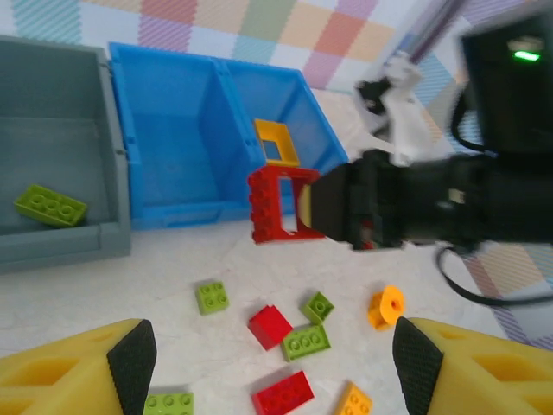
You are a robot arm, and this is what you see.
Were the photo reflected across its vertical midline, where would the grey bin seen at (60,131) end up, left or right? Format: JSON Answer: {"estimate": "right"}
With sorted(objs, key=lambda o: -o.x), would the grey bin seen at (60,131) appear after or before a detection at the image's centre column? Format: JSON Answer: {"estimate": "after"}
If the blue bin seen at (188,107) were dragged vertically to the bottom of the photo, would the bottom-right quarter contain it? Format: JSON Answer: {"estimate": "no"}
